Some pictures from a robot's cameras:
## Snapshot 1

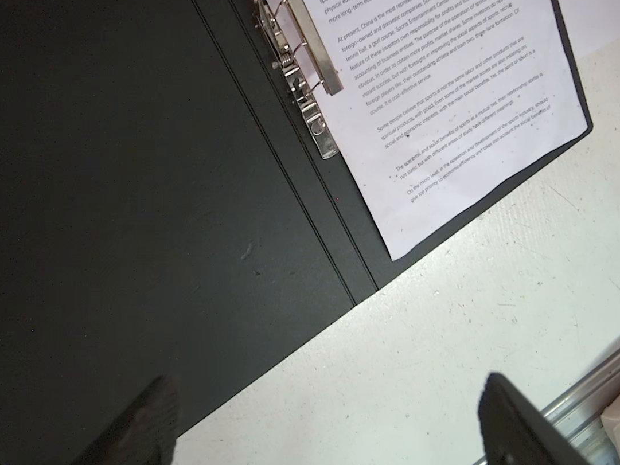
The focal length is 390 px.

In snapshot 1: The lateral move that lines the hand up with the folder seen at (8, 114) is 6.7 inches to the left.
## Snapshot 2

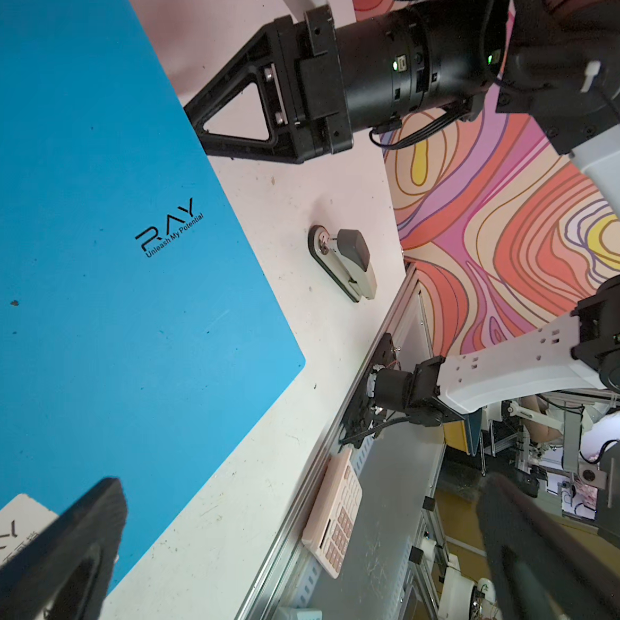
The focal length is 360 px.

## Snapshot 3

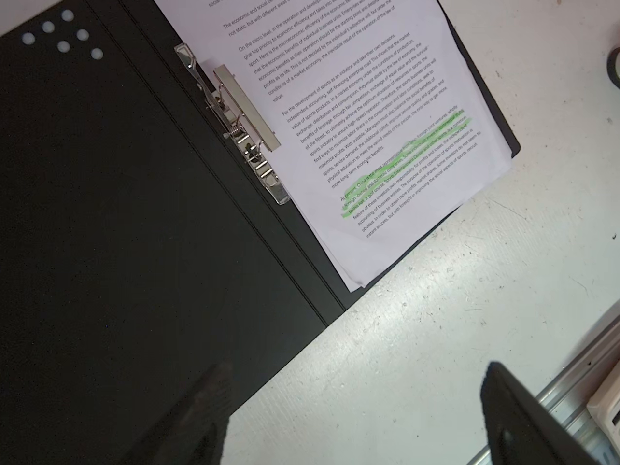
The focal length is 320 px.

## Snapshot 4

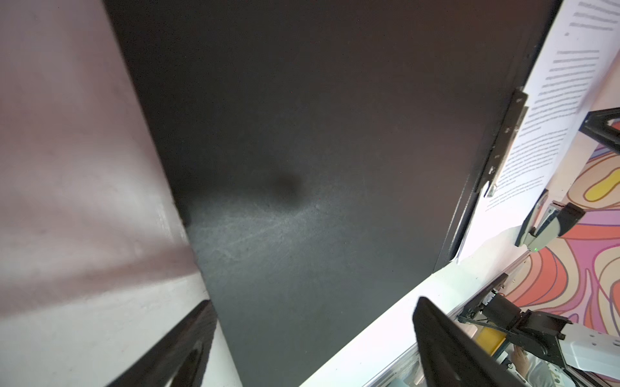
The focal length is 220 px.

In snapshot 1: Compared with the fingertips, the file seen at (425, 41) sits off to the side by 3.1 inches to the right.
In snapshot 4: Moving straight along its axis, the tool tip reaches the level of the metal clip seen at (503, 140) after 5.5 inches.
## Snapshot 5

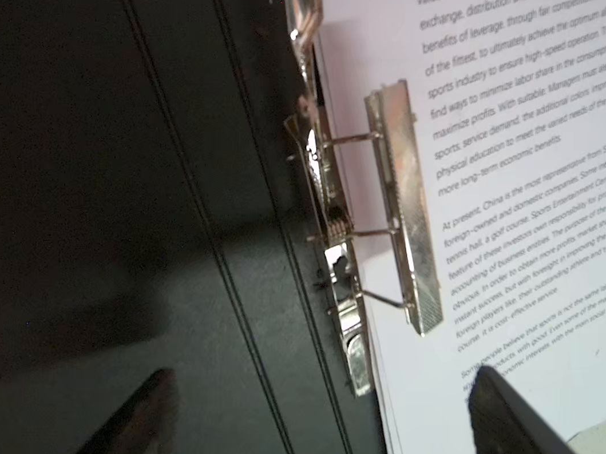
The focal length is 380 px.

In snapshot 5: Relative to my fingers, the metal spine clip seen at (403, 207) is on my right.
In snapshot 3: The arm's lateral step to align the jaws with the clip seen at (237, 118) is 3.2 inches to the left.
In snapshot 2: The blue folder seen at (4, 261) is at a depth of 5.6 inches.
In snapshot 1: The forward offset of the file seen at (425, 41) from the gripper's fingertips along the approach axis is 9.1 inches.
